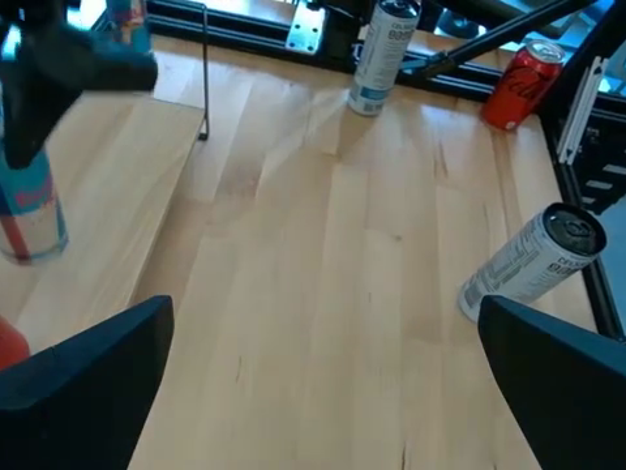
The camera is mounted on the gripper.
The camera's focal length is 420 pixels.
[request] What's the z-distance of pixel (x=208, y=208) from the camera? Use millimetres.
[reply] roughly 501 mm
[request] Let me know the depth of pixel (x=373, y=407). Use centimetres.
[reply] roughly 40.8 cm
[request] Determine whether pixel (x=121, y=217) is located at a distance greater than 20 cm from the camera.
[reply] yes
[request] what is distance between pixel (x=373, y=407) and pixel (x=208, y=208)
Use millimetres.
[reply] roughly 286 mm
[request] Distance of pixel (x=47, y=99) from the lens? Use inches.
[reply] roughly 8.6 in
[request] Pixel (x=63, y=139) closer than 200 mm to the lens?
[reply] no
